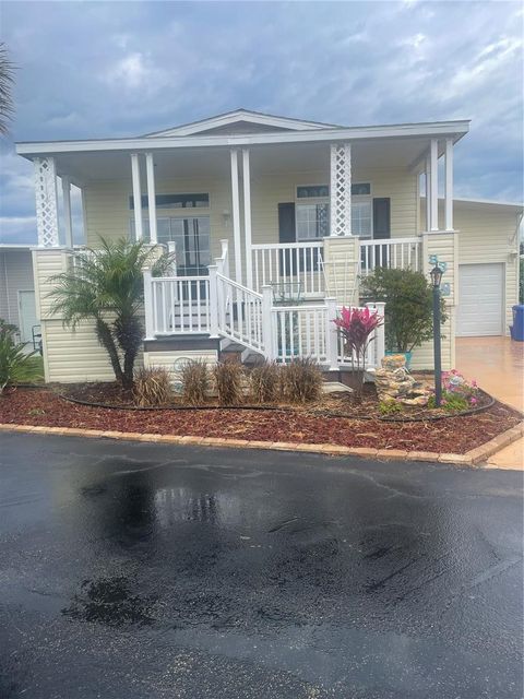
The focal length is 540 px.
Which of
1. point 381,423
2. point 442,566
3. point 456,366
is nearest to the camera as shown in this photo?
point 442,566

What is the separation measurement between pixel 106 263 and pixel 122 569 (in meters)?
5.91

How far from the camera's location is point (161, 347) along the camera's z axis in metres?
8.57

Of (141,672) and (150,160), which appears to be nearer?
(141,672)

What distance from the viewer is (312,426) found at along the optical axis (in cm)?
654

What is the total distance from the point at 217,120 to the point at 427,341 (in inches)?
267

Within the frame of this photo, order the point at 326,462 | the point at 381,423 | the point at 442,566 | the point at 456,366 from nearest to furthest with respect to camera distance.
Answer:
the point at 442,566
the point at 326,462
the point at 381,423
the point at 456,366

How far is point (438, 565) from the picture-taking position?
11.0ft

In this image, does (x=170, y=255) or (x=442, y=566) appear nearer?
(x=442, y=566)

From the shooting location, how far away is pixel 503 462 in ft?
17.6

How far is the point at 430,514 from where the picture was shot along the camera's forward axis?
4129 millimetres

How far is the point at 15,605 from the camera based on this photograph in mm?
3018

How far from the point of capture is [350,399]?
25.5ft

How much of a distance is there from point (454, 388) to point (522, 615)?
4964mm

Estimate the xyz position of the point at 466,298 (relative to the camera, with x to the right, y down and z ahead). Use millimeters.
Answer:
(6644, -1648, 17438)

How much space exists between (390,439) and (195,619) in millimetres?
3613

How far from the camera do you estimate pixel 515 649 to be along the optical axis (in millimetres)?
2559

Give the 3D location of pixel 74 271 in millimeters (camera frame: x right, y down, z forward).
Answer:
(-3226, -1345, 9258)

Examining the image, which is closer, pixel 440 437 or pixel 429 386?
pixel 440 437

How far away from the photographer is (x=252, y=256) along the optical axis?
39.2 ft

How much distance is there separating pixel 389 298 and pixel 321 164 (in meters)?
4.33

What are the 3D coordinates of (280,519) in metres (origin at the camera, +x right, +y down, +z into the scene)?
(0.14, 1.30, 4.12)

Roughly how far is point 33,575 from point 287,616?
164 centimetres
